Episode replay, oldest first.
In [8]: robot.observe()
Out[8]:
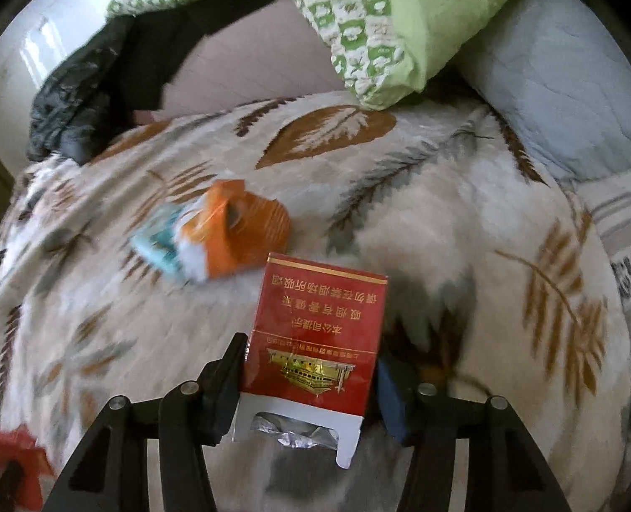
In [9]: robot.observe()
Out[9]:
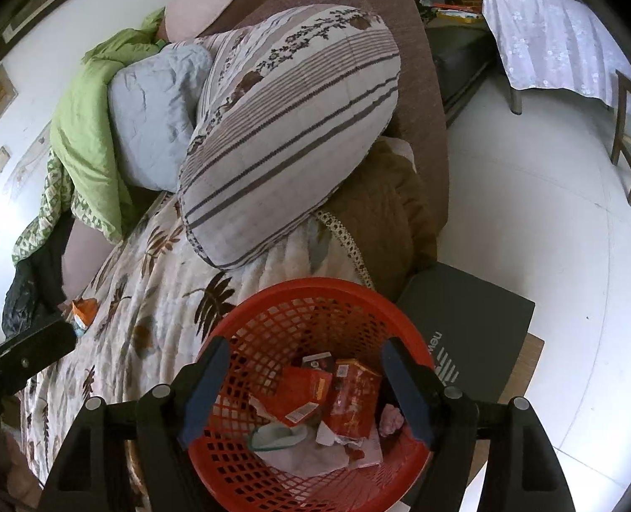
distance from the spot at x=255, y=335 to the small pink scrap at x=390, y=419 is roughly 16 cm
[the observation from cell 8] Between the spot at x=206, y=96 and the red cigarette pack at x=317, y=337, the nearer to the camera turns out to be the red cigarette pack at x=317, y=337.
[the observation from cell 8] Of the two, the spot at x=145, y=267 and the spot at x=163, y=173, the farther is the spot at x=163, y=173.
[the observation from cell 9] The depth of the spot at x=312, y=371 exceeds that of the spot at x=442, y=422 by 17 cm.
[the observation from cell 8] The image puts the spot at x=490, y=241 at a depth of 16 cm.
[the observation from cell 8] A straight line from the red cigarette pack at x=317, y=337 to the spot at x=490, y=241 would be 16 cm long.
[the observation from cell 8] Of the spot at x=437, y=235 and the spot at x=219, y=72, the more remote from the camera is the spot at x=219, y=72.
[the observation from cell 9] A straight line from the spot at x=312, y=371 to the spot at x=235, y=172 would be 19 cm long.
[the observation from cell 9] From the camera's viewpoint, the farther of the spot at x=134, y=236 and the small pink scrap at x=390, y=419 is the spot at x=134, y=236.
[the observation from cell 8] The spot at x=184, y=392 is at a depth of 7 cm.
